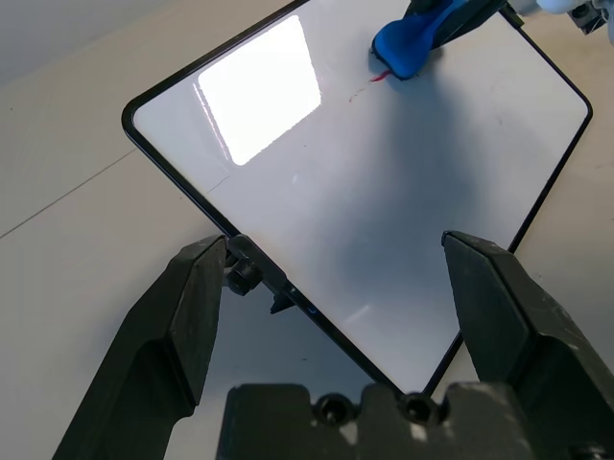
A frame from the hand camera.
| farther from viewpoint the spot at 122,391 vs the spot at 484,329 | spot at 484,329 |
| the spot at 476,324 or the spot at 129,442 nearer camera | spot at 129,442 |
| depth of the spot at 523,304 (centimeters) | 7.7 |
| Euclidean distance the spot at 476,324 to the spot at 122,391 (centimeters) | 7.9 |
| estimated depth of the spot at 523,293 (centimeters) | 8.0 |
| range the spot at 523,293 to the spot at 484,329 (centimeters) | 1.4 |
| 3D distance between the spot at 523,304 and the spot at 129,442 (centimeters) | 7.9 |
